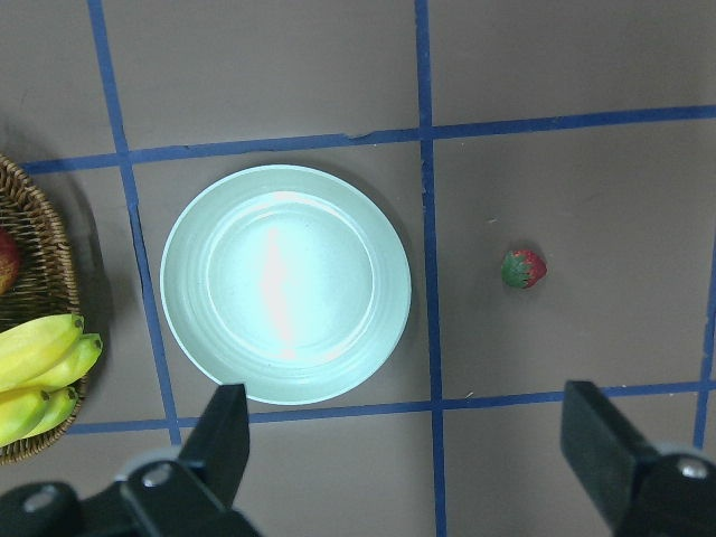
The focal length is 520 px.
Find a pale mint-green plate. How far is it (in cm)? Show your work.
Location: (284, 285)
Endpoints: (171, 232), (400, 335)
Apparent size = sqrt((400 - 171)^2 + (335 - 232)^2) = 251 px
Actual size: about 19.7 cm
Distance = focal length * actual size / apparent size = 520 * 19.7 / 251 = 40.8 cm
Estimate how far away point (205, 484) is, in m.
0.108
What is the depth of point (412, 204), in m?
0.422
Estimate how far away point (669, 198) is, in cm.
42.2
